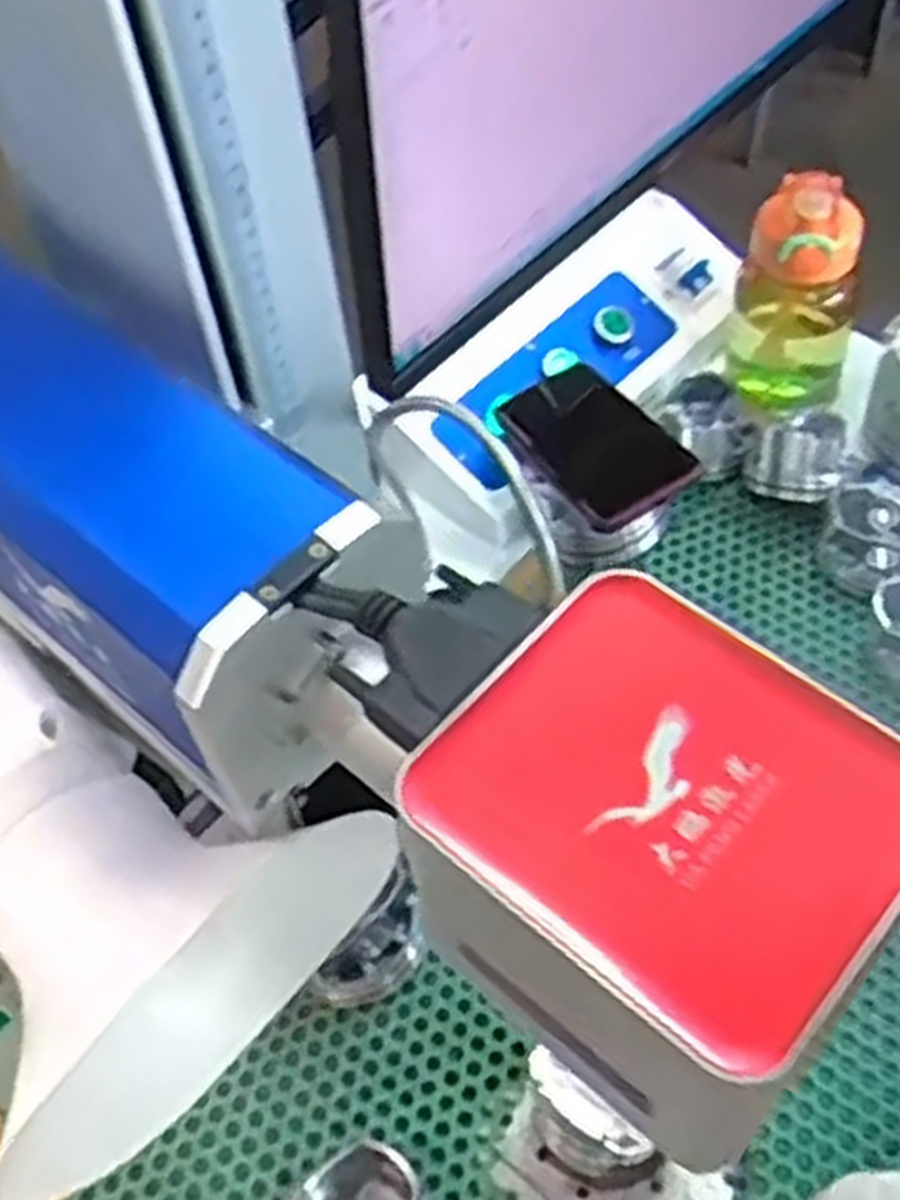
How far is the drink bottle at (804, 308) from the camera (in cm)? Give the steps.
Edge pixels: (813, 170), (776, 416)
Real size ~ 18.0 cm
Apparent size = sqrt((813 - 776)**2 + (416 - 170)**2) = 249 px
Focal length ~ 1250 px
Distance from the camera = focal length * real size / apparent size = 1250 * 18.0 / 249 = 90.4 cm
